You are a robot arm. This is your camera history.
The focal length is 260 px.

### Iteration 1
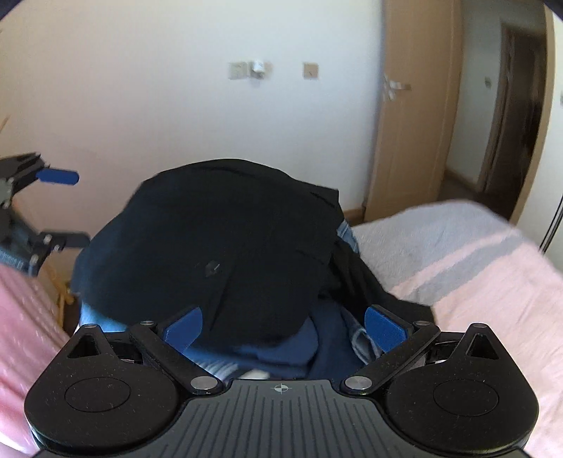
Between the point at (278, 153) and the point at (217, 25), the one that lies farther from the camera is the point at (278, 153).
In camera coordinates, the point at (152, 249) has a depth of 23.1 cm.
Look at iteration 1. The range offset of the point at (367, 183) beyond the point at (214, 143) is 40.2 cm.

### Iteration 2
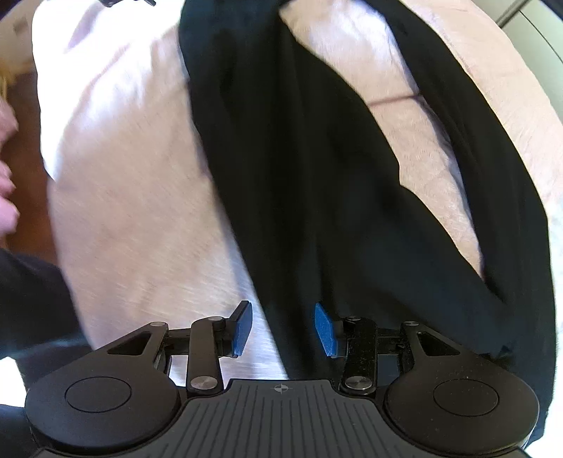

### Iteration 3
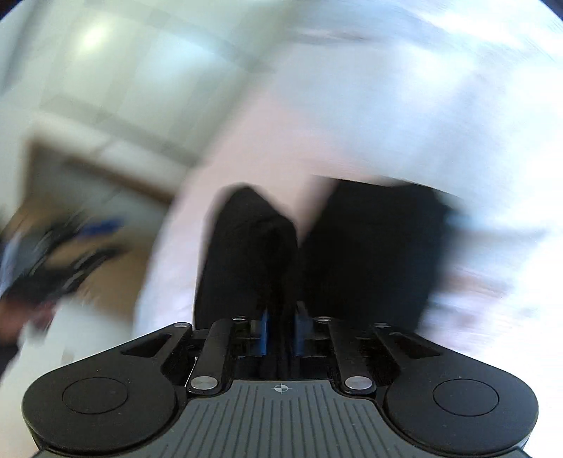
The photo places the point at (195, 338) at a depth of 8.4 cm.
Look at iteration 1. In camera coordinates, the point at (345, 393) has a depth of 5.5 cm.

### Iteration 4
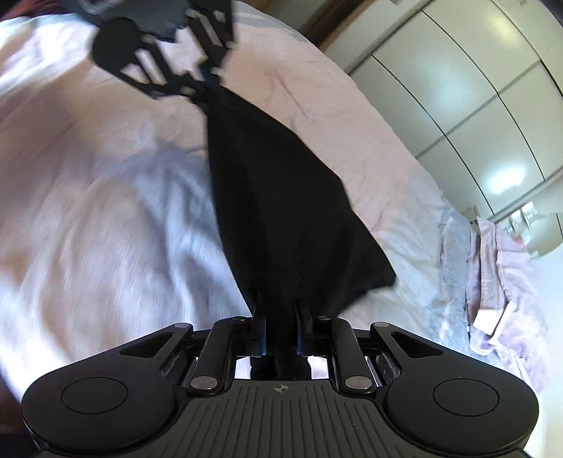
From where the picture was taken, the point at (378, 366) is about 7.4 cm away.
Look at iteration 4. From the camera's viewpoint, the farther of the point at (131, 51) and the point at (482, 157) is the point at (482, 157).
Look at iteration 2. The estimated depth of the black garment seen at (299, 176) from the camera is 20.0 cm.
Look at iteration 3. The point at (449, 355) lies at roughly 6.0 cm from the camera.
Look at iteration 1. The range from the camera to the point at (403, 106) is 118.2 cm.
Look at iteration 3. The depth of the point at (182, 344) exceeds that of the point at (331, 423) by 3.2 cm.
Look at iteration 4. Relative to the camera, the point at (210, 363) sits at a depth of 6.5 cm.
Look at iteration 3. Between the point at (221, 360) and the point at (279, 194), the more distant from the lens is the point at (279, 194).
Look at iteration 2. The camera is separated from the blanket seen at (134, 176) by 20.0 cm.
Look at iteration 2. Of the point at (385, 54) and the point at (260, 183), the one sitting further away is the point at (385, 54).
